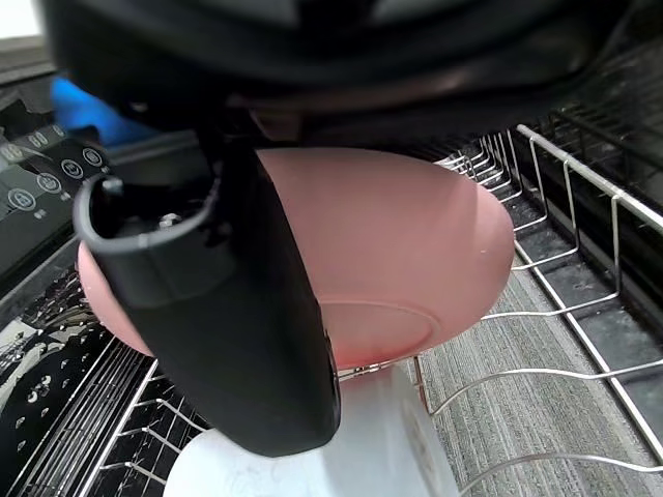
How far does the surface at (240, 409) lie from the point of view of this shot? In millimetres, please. Roughly 64 mm.
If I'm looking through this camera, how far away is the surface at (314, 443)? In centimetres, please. Estimated at 8 cm.
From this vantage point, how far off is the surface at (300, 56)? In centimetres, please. That's 4 cm.
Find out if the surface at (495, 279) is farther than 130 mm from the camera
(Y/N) N
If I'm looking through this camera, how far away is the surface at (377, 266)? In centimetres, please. Approximately 8 cm.
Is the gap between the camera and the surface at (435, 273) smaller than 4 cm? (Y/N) N
